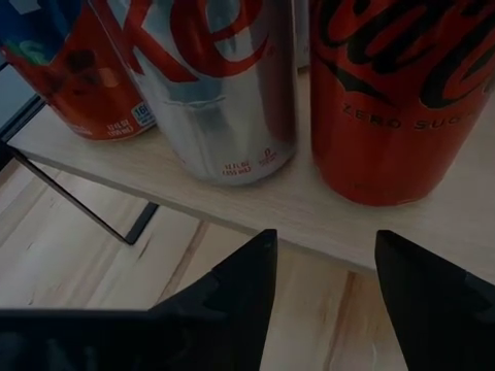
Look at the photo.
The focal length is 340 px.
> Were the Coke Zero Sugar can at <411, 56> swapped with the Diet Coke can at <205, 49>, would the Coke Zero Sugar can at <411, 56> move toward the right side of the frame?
no
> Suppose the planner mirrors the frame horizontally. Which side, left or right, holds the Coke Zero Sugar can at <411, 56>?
left
